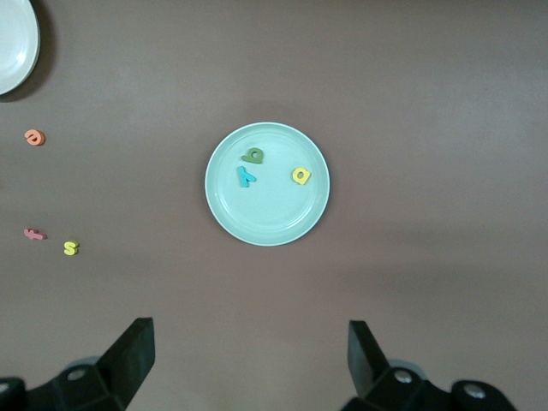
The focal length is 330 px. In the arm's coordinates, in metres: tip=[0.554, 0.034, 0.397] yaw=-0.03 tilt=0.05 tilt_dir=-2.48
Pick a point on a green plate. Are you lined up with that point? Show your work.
Green plate: pixel (266, 214)
Where the gripper would land: (276, 207)
Offset right in the picture ≈ -0.017 m
Offset up in the picture ≈ -0.012 m
Picture right, in the arm's axes = (cos(yaw), sin(yaw)) = (cos(-0.03), sin(-0.03)) = (1.000, -0.030)
Picture up, in the arm's axes = (-sin(yaw), cos(yaw)) = (0.030, 1.000)
Move = offset right × picture right + offset up × picture up = -0.017 × (1.000, -0.030) + (-0.012) × (0.030, 1.000) = (-0.017, -0.011) m
New position = tip + move = (0.554, 0.034) + (-0.017, -0.011) = (0.537, 0.023) m
Length of the move = √((-0.017)² + (-0.011)²) = 0.02025 m
Lined up (within 0.02 m)? 0.02025 ≥ 0.02, so no
